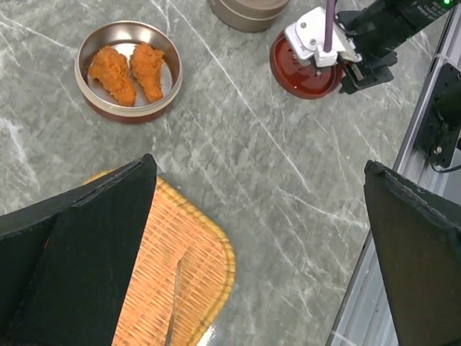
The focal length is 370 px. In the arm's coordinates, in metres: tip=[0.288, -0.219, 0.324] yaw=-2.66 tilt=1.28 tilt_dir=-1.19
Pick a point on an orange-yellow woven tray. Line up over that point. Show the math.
Orange-yellow woven tray: pixel (178, 229)
Spot straight below the gripper: (179, 231)
Offset right in the picture ≈ -0.002 m
Offset up in the picture ≈ 0.002 m
Picture right, in the arm's axes = (cos(yaw), sin(yaw)) = (cos(-2.66), sin(-2.66)) = (-0.886, -0.463)
Picture up, in the arm's axes = (-sin(yaw), cos(yaw)) = (0.463, -0.886)
Move = offset right × picture right + offset up × picture up = -0.002 × (-0.886, -0.463) + 0.002 × (0.463, -0.886) = (0.003, -0.001) m
Target = tip + move = (0.288, -0.219) + (0.003, -0.001) = (0.291, -0.220) m
Distance to move = √(0.003² + (-0.001)²) = 0.003 m
Lined up before the move (within 0.02 m)? 0.003 < 0.02, so yes
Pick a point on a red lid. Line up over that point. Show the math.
Red lid: pixel (306, 82)
Spot straight below the gripper: (179, 231)
Offset right in the picture ≈ 0.159 m
Offset up in the picture ≈ 0.220 m
Picture right, in the arm's axes = (cos(yaw), sin(yaw)) = (cos(-2.66), sin(-2.66)) = (-0.886, -0.463)
Picture up, in the arm's axes = (-sin(yaw), cos(yaw)) = (0.463, -0.886)
Move = offset right × picture right + offset up × picture up = 0.159 × (-0.886, -0.463) + 0.220 × (0.463, -0.886) = (-0.039, -0.269) m
Target = tip + move = (0.288, -0.219) + (-0.039, -0.269) = (0.249, -0.488) m
Distance to move = √((-0.039)² + (-0.269)²) = 0.272 m
Lined up before the move (within 0.02 m)? 0.272 ≥ 0.02, so no
